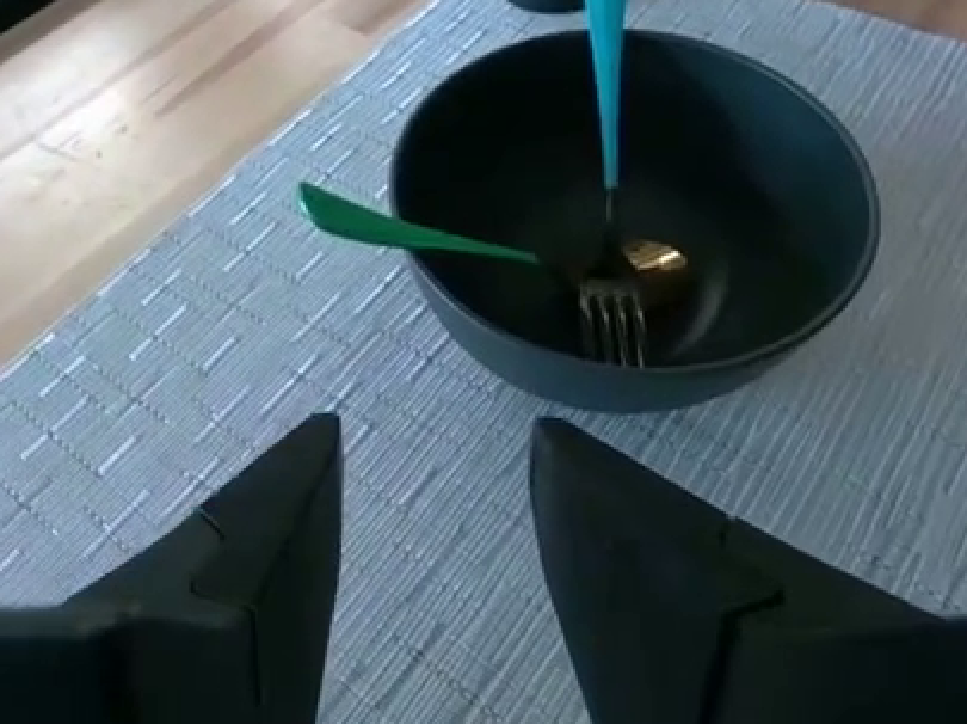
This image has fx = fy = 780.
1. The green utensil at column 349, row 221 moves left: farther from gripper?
yes
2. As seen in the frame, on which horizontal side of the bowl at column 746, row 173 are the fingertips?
left
